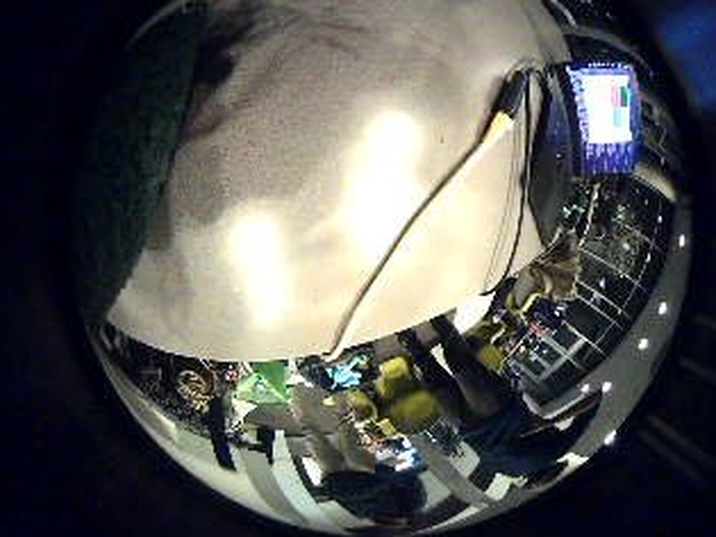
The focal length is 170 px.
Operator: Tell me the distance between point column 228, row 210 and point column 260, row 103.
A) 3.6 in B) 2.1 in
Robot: B
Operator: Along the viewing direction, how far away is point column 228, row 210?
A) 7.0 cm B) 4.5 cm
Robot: A
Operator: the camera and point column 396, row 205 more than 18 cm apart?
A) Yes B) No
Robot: B
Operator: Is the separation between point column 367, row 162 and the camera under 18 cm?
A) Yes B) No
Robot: A
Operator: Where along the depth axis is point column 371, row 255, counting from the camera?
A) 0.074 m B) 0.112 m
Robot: B
